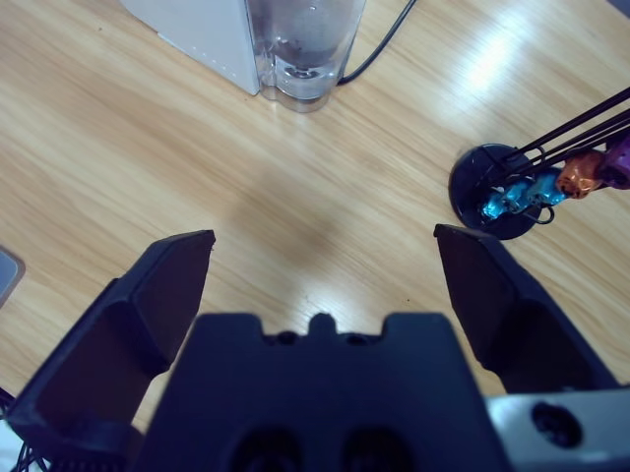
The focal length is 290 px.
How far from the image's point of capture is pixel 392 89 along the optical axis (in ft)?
1.096

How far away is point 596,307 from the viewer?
1.105 feet

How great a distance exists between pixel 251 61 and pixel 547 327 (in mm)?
296

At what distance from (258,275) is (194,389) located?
10.12 inches

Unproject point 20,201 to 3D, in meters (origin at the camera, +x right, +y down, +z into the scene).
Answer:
(-0.300, -0.047, 0.280)

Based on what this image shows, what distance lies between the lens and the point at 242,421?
0.138 feet

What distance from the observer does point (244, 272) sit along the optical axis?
0.298 metres

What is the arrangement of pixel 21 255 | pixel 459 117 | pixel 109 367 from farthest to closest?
pixel 459 117 > pixel 21 255 > pixel 109 367

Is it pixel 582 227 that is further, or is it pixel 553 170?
pixel 582 227

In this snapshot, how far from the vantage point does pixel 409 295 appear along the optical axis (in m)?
0.314

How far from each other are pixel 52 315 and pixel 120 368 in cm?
29.1

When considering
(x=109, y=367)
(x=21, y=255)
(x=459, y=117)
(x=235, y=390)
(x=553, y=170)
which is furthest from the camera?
(x=459, y=117)

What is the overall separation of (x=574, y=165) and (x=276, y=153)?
25.7 cm

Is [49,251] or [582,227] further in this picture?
[582,227]

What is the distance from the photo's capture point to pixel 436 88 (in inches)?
13.39

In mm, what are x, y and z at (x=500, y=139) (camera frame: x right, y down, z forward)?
(209, -129, 343)

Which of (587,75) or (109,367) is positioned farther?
(587,75)

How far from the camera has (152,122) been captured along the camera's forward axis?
302 millimetres

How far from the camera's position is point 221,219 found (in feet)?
0.985

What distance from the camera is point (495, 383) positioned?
11.98 inches

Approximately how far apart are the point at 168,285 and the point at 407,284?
0.267 metres

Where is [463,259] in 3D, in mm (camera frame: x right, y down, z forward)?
(48, 4, 100)

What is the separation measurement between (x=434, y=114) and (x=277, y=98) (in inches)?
7.07
